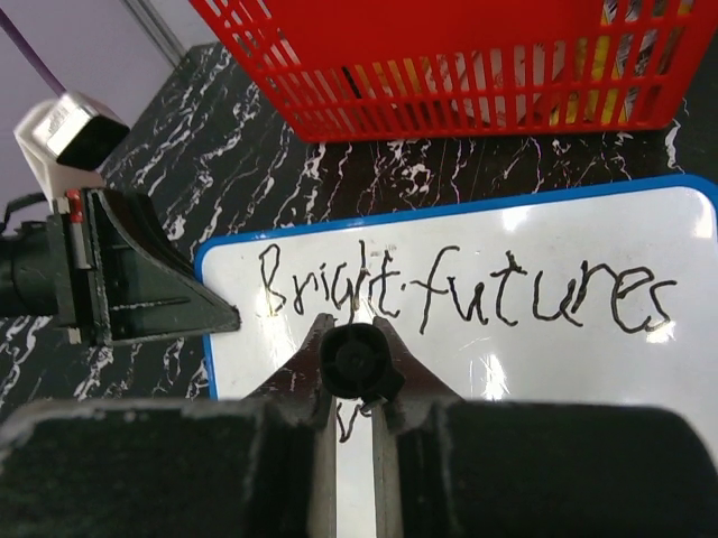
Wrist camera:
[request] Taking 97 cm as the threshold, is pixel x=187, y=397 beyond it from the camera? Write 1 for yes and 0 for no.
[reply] 0
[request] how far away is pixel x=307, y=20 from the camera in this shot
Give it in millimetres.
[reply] 367 mm
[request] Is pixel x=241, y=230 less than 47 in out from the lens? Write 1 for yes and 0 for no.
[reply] 1
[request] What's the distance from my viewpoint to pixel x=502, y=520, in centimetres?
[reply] 2.9 cm
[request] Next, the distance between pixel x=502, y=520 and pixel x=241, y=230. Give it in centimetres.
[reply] 49.9 cm
